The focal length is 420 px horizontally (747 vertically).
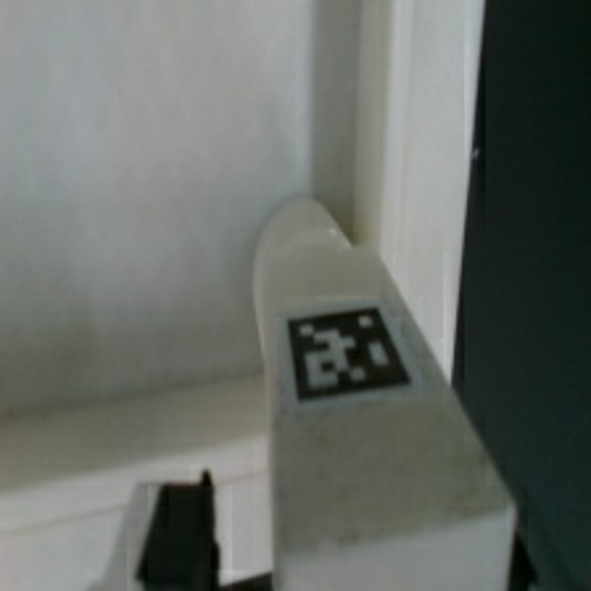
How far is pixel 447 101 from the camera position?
0.388ft

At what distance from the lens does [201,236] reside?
0.14m

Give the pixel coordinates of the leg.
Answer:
[357, 397]

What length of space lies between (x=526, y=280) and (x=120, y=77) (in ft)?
0.51

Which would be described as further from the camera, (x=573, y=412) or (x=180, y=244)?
(x=573, y=412)

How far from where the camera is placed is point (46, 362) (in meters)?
0.13

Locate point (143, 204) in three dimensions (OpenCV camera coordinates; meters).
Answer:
(-0.048, -0.015, 0.130)

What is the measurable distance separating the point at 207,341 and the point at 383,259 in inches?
2.41

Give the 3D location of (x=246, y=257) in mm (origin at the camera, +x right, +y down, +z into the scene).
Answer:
(-18, -6, 139)

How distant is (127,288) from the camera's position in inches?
5.24

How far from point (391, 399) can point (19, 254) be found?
0.11m

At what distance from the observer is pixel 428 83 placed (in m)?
0.12

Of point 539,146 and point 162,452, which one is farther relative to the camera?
point 539,146

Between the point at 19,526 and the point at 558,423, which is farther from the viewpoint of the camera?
the point at 558,423

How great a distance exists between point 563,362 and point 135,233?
17.8cm

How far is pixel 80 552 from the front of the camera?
11.9 cm

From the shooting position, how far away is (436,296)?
5.10 inches

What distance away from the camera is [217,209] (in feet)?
0.44
